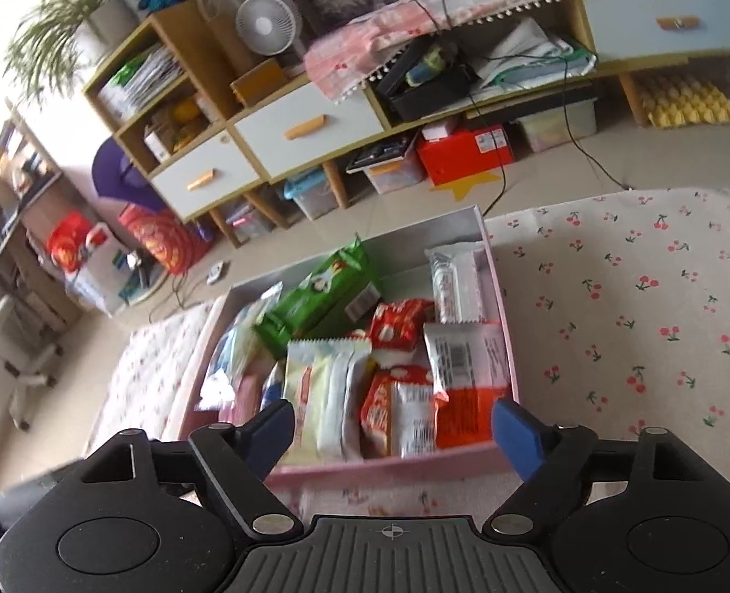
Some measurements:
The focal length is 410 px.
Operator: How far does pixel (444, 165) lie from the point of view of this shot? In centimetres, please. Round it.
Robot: The camera is separated from pixel (444, 165) by 99 cm.
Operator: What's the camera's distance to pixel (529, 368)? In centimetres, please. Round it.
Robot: The estimated depth of pixel (529, 368) from the camera is 24 cm.
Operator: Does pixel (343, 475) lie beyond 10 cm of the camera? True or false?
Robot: true
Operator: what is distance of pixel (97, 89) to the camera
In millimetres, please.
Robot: From where the picture was taken, pixel (97, 89) is about 954 mm away.
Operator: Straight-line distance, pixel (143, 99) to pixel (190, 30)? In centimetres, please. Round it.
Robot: The vector from pixel (143, 99) to pixel (190, 30) has a length of 23 cm.
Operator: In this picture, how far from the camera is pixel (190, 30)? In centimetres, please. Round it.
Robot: Relative to the camera, pixel (190, 30) sits at a depth of 87 cm.
